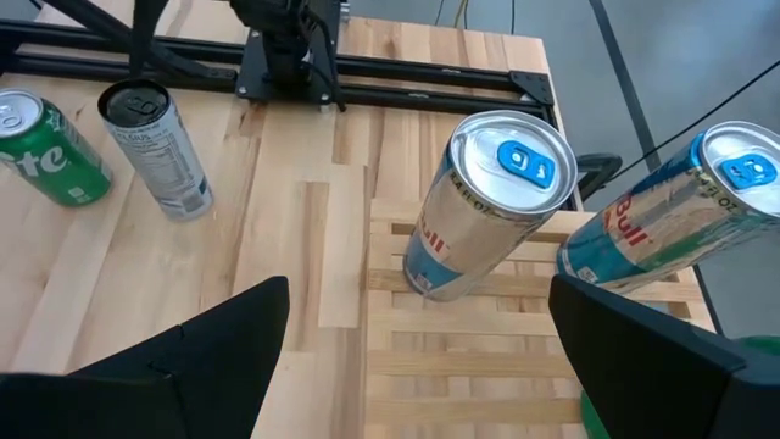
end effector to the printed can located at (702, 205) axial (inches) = 3.0
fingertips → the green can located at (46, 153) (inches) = 16.4
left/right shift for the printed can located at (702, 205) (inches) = right 5.2
